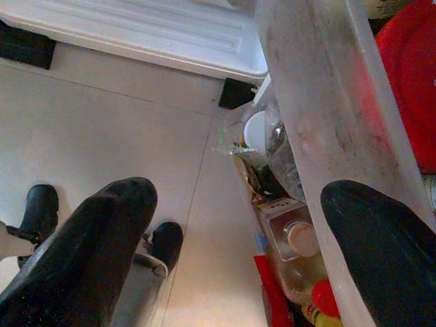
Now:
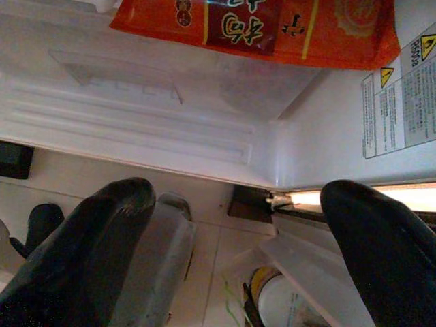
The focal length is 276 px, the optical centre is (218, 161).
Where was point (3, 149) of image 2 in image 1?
[31, 38]
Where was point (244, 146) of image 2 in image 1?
[234, 39]
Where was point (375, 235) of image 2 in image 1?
on the gripper
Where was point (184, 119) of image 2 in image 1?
[186, 14]
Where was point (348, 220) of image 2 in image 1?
on the gripper
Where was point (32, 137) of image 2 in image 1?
[59, 23]
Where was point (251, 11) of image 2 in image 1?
out of view
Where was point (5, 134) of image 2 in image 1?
[36, 19]
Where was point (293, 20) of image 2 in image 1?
out of view
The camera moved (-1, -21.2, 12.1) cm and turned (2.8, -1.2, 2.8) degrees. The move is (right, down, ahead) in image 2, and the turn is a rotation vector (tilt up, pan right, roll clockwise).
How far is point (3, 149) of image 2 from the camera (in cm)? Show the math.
Match in image 1: (31, 38)
Lens distortion: small
With the camera's turn undone = (31, 38) rotated by (-2.8, 1.2, -2.8) degrees = (38, 64)
Disparity in y = 64 − 149 = -85 px
Pixels from centre = 64 − 161 = -97 px
Depth = (focal length × move down − pixels from centre × move ahead) / disparity = (276 × (-21.2) − (-97) × 12.1) / (-85) = (-5851.2 − (-1173.7)) / (-85) = -4677.5 / (-85) = 55.0 cm
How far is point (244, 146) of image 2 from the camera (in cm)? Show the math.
Match in image 1: (234, 39)
Lens distortion: small
With the camera's turn undone = (234, 39) rotated by (-2.8, 1.2, -2.8) degrees = (234, 54)
Disparity in y = 54 − 146 = -92 px
Pixels from centre = 54 − 161 = -107 px
Depth = (focal length × move down − pixels from centre × move ahead) / disparity = (276 × (-21.2) − (-107) × 12.1) / (-92) = (-5851.2 − (-1294.7)) / (-92) = -4556.5 / (-92) = 49.5 cm
